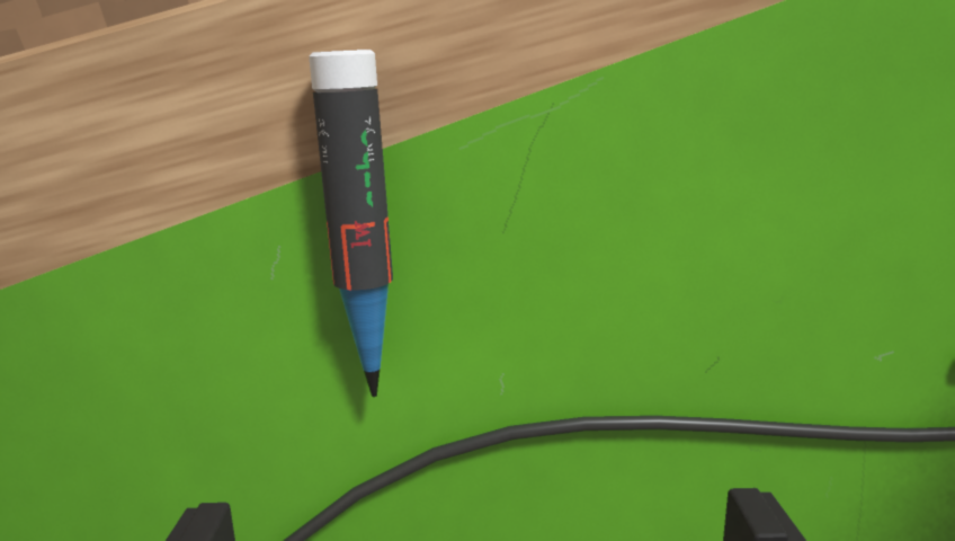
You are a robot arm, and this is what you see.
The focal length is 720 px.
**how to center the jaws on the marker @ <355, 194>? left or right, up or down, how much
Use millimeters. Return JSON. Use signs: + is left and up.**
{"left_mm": 35, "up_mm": 63}

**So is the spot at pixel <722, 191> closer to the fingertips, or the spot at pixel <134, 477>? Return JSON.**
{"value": "spot at pixel <722, 191>"}

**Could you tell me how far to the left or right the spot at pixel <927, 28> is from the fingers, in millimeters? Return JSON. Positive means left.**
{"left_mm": -133}

